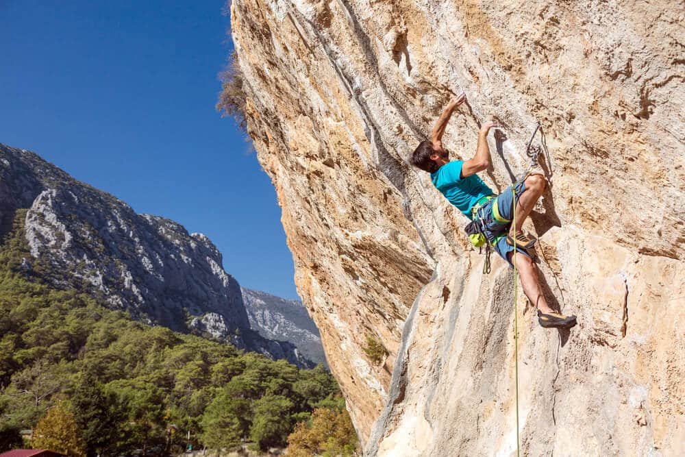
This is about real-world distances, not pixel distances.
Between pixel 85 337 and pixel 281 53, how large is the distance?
58395mm

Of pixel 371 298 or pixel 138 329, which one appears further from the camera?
pixel 138 329

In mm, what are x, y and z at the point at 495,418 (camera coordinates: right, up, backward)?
(1488, -1844, -4289)

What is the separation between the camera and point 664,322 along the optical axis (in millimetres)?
2756

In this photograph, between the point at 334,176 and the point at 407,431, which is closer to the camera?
the point at 407,431

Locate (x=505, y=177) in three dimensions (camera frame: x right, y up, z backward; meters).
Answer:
(1.54, 0.48, -4.18)

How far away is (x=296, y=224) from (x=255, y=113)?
2744mm

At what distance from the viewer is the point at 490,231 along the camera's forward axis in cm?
408

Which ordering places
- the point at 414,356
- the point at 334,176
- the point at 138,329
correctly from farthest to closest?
the point at 138,329, the point at 334,176, the point at 414,356

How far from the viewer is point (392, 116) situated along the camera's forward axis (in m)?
5.13

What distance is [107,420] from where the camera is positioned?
30750 mm

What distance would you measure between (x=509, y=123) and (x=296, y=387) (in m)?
48.7

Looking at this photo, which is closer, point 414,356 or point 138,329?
point 414,356

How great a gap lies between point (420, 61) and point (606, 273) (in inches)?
98.5

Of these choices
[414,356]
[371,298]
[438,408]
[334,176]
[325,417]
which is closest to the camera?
[438,408]

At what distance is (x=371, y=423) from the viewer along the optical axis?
1170 centimetres

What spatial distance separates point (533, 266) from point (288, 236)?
8.51 m

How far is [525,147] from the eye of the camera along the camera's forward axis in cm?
376

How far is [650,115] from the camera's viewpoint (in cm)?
264

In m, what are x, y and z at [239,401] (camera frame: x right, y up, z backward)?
(-9.35, -15.72, -40.03)

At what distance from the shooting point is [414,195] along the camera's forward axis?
6.08 m

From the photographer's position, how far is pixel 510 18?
326 cm

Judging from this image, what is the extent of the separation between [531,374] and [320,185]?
5276 millimetres
